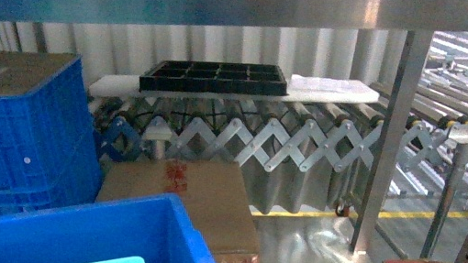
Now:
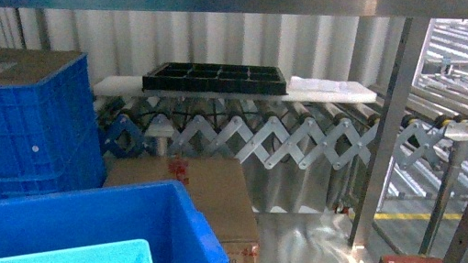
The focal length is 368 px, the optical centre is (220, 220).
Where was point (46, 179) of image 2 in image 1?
[38, 191]
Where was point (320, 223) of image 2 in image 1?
[321, 227]
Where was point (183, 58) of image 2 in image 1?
[181, 54]
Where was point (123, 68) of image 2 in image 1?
[120, 65]
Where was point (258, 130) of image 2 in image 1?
[258, 132]
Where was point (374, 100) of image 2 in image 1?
[377, 100]
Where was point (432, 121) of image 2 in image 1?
[436, 122]
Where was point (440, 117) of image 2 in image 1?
[444, 118]
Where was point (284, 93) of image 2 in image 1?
[285, 93]
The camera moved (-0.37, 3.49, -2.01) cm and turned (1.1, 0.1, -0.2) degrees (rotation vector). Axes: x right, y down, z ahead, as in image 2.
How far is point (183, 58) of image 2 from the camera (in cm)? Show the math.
In image 1: (181, 54)
Lens distortion: small
With the camera's turn undone = (181, 54) rotated by (-1.1, -0.1, 0.2) degrees = (181, 62)
Shift in y = 62 - 58 = 4 px, too small to triangulate
Estimated depth ~ 164.7 cm
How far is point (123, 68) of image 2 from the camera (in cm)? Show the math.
In image 1: (120, 65)
Lens distortion: small
With the camera's turn undone = (120, 65) rotated by (-1.1, -0.1, 0.2) degrees = (121, 73)
Shift in y = 73 - 68 = 5 px, too small to triangulate
Estimated depth ~ 166.1 cm
